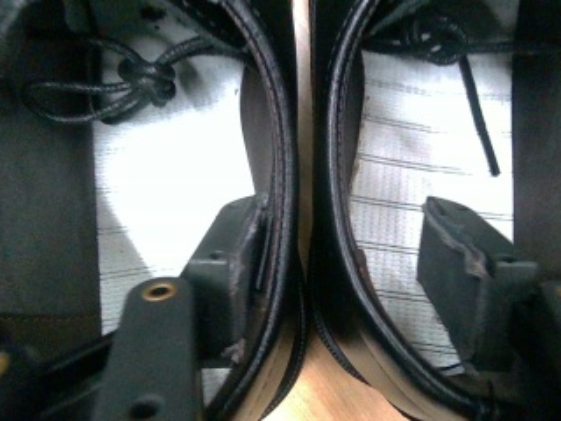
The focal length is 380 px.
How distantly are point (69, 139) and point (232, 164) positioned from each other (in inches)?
2.46

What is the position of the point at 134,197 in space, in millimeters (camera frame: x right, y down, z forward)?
(-62, -6, 168)

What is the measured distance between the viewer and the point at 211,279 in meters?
0.07

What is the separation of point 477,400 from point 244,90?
0.14m

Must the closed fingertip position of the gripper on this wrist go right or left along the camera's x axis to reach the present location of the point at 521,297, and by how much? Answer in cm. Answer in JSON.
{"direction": "right", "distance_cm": 2.9}

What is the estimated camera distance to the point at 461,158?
169 millimetres

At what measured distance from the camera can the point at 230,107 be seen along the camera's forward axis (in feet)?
0.56

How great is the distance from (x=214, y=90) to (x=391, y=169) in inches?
3.38

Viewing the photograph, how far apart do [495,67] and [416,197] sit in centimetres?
7.8

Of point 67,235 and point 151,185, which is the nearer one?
point 67,235

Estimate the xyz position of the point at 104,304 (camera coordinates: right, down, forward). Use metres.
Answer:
(-0.071, 0.038, 0.158)

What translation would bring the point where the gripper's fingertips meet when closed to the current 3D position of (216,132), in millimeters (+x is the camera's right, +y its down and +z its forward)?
(-44, -41, 58)

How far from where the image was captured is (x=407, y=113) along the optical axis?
0.557 ft

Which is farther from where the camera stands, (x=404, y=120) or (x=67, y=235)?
(x=404, y=120)

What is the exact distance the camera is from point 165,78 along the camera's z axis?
0.16 metres

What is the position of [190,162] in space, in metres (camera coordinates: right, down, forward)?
(-0.039, -0.021, 0.168)

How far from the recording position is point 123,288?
0.528ft

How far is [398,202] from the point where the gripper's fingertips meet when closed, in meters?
0.06

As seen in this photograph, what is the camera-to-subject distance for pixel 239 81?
0.559 ft

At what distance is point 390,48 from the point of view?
16.7 centimetres

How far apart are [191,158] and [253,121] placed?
0.03 metres

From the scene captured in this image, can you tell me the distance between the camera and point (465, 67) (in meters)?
0.17

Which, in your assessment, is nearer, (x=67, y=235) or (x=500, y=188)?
(x=67, y=235)

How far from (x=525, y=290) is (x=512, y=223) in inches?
4.31

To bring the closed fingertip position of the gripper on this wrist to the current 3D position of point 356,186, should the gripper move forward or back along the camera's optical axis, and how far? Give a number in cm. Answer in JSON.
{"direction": "forward", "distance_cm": 5.4}
